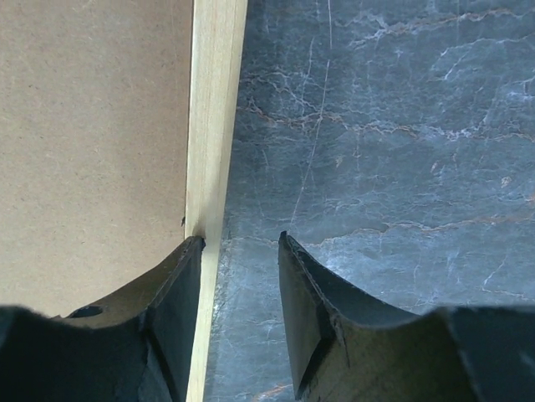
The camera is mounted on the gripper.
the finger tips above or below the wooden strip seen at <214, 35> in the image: Below.
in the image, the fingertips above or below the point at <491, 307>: Above.
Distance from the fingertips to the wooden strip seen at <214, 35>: 3 inches.
